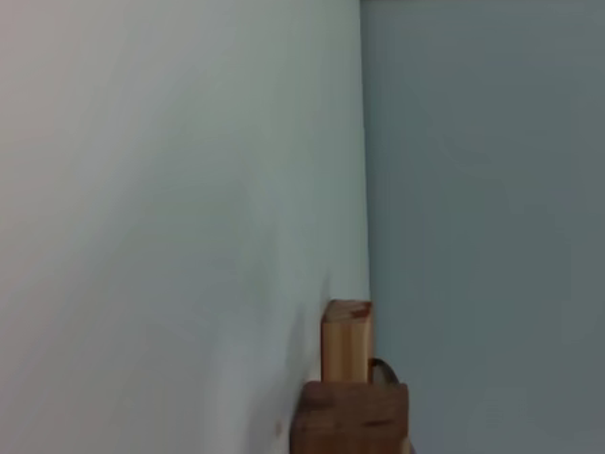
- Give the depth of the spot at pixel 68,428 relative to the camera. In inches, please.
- approximately 3.2 in
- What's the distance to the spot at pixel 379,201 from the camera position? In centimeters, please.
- approximately 50.1 cm
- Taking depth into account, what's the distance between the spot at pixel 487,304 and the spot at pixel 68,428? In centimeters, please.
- approximately 45.7 cm
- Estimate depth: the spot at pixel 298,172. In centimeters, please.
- approximately 22.5 cm
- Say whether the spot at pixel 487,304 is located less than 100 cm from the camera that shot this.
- yes
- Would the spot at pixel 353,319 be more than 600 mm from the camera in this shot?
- no
